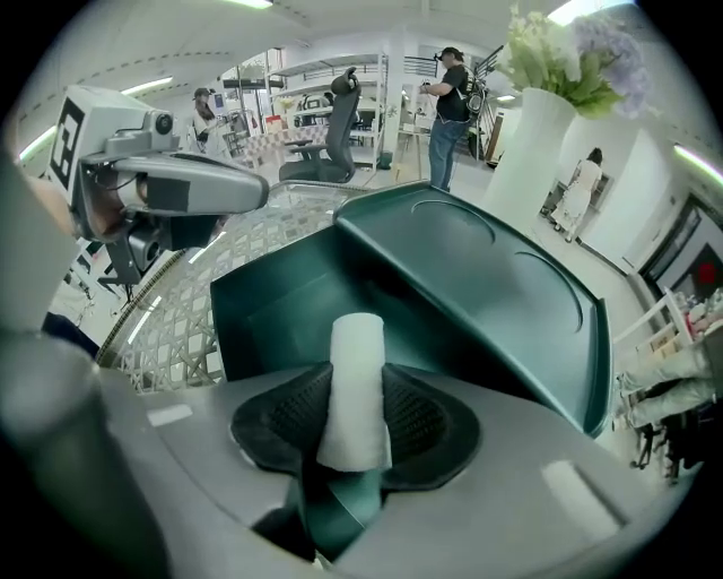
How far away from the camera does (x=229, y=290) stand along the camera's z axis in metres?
0.119

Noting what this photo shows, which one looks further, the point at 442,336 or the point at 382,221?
the point at 382,221

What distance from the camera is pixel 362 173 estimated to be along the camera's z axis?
98.09 inches

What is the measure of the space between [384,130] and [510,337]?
11.732ft

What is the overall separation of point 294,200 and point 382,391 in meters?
0.388

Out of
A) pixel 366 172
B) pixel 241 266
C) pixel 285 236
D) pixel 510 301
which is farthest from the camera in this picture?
pixel 366 172

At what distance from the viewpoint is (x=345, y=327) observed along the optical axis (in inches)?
4.10

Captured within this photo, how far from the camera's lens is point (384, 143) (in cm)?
254.2

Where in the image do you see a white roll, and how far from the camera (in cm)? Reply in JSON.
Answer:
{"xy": [356, 373], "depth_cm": 9.1}

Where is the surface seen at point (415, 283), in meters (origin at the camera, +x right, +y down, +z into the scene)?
(0.034, 0.000, 0.102)

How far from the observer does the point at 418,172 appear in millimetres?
1930

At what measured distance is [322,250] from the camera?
15.5 cm

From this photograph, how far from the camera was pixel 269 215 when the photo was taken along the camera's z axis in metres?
0.305

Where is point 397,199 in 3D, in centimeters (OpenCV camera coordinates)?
(3.8, -8.7, 16.3)

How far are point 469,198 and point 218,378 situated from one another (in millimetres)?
2876

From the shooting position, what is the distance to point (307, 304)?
16.2 centimetres

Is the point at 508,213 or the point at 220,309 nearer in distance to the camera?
the point at 220,309

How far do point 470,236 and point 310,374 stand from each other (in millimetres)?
157
